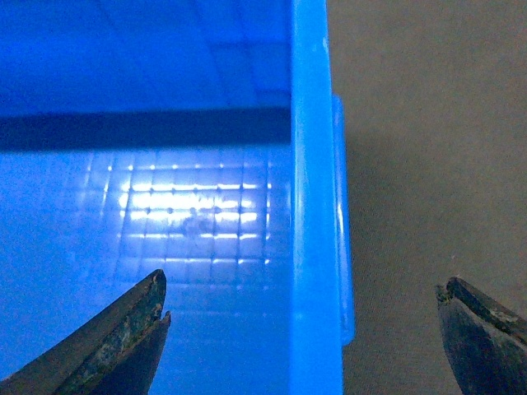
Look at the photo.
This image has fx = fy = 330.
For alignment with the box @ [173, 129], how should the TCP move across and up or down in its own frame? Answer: left 0.107 m, down 0.029 m
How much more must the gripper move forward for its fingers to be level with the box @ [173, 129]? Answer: approx. 0.236 m
